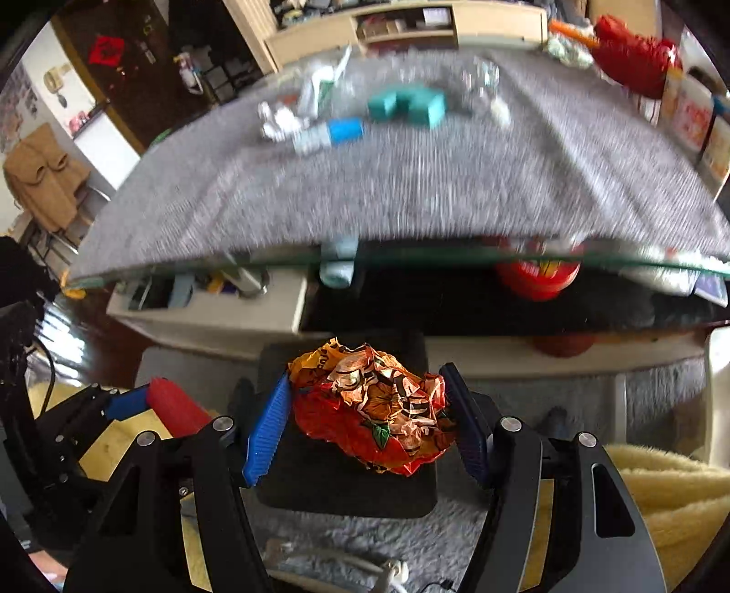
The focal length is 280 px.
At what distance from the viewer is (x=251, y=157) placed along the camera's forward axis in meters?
0.24

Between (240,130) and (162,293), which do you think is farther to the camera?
(162,293)

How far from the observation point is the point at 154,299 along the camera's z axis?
0.42 meters

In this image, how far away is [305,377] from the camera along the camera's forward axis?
0.10 meters

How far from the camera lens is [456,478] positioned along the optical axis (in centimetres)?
38.2

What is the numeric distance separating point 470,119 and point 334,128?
0.11 meters

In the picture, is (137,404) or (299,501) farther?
(299,501)

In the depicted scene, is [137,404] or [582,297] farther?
[582,297]

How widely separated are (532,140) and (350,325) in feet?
0.87

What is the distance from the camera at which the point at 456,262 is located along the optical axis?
13.9cm

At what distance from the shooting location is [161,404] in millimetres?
136

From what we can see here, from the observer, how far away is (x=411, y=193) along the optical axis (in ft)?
0.51

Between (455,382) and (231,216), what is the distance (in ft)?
0.63

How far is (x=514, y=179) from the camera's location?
0.471 ft

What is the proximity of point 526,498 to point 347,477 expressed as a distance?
235mm

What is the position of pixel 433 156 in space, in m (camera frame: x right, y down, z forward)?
(0.047, -0.098, 0.170)

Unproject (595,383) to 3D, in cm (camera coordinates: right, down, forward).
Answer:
(42.9, 15.5, 37.4)

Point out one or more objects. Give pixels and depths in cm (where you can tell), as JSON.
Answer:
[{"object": "grey tabletop", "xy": [411, 183], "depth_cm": 16.1}, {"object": "red tub", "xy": [539, 274], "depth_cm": 24.7}, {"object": "black bin", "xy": [347, 493], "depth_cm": 22.5}, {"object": "white cable", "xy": [363, 564]}, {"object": "blue-capped tube", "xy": [329, 135], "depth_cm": 19.6}, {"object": "red bag", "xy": [632, 53]}]
